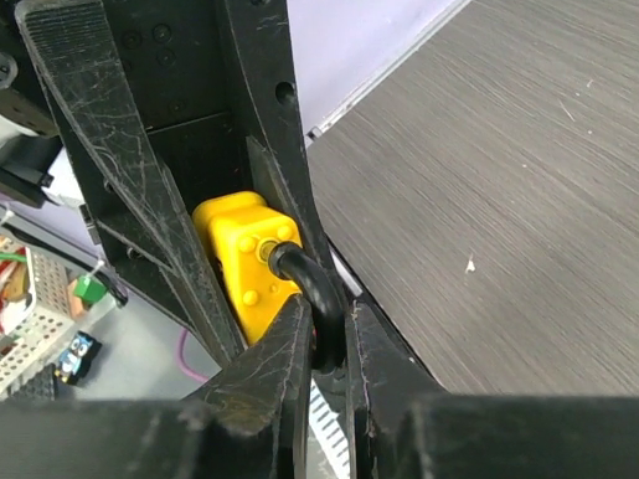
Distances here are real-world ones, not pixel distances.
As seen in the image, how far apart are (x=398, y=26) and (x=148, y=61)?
0.702m

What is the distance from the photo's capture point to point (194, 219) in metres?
0.181

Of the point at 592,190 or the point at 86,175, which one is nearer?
the point at 86,175

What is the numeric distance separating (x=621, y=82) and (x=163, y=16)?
53.8 centimetres

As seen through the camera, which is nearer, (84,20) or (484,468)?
(484,468)

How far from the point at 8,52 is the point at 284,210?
0.183 m

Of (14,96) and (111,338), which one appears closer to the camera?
(14,96)

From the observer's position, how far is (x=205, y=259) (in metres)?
0.164

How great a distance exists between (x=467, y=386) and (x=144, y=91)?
0.407 metres

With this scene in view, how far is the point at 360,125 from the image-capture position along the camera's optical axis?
732mm

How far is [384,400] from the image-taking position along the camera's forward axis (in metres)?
0.078

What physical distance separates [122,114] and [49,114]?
154 mm

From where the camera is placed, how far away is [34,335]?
32.28 inches

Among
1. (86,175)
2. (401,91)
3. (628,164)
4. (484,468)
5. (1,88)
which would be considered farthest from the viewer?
(401,91)

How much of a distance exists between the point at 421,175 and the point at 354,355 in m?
0.553

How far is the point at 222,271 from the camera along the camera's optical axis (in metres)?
0.166

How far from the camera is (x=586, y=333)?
1.498ft

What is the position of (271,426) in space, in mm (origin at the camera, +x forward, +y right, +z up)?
(64, -6, -22)

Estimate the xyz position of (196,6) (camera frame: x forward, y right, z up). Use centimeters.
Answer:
(17.9, -4.0, 7.7)

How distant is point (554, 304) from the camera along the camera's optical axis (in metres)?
0.483

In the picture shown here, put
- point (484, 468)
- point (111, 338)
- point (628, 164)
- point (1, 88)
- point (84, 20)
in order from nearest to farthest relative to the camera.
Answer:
point (484, 468) < point (84, 20) < point (1, 88) < point (628, 164) < point (111, 338)

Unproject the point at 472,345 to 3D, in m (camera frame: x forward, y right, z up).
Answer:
(0.505, 0.146, -0.102)

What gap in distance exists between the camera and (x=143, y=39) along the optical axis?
0.176 metres
